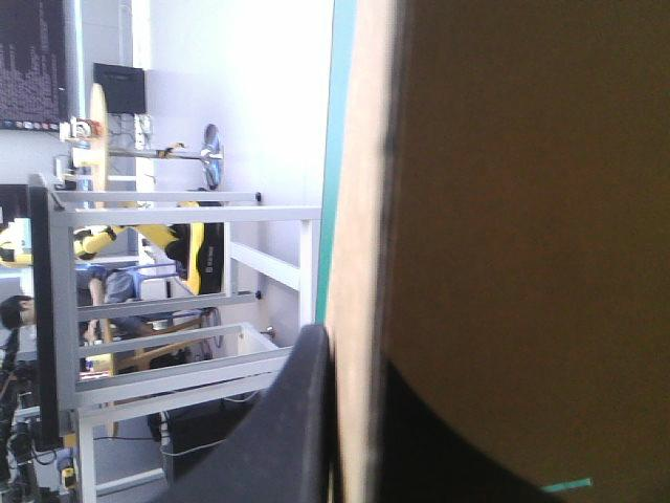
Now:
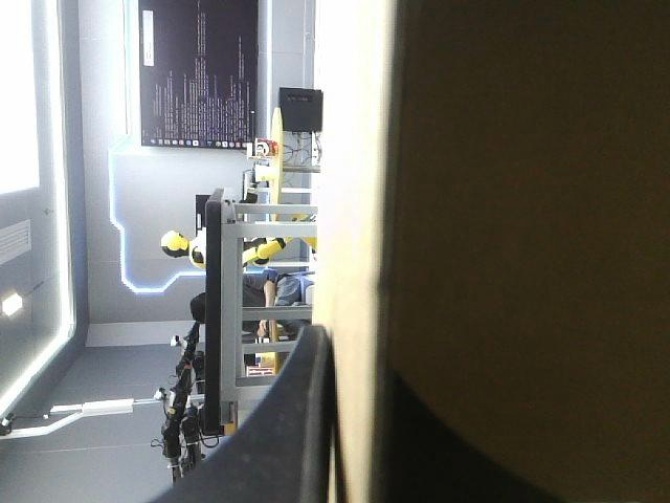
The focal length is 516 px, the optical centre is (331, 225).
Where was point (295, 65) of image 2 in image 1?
[110, 39]
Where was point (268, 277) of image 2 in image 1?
[94, 274]
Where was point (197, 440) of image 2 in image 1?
[30, 458]
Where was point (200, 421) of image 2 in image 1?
[34, 436]
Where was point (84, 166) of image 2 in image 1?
out of view
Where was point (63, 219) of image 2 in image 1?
out of view
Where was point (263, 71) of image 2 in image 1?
[72, 44]
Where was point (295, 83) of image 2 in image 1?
[111, 59]
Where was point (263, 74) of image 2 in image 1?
[72, 47]
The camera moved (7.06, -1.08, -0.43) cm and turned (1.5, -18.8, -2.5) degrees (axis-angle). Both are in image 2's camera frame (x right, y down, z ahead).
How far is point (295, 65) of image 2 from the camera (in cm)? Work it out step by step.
Same point in image 1: (110, 39)
Lens distortion: small
Corrected for the turn = (110, 39) rotated by (-1.5, 18.8, 2.5) degrees = (300, 62)
Disparity in x = 300 - 295 = 5 px, too small to triangulate
Estimated depth ≈ 530.7 cm
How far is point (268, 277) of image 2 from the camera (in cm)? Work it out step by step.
Same point in image 1: (94, 274)
Lens distortion: small
Corrected for the turn = (94, 274) rotated by (-1.5, 18.8, 2.5) degrees = (276, 277)
Disparity in x = 276 - 268 = 8 px, too small to triangulate
Estimated depth ≈ 413.1 cm
